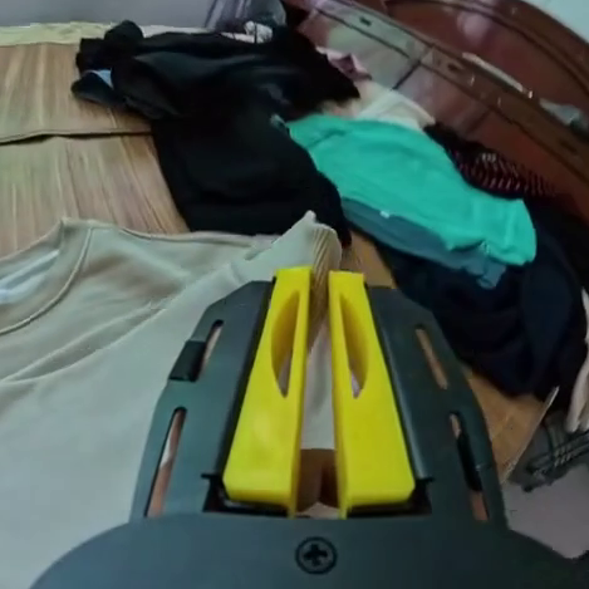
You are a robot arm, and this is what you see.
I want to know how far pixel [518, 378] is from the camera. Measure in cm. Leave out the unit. 108.1
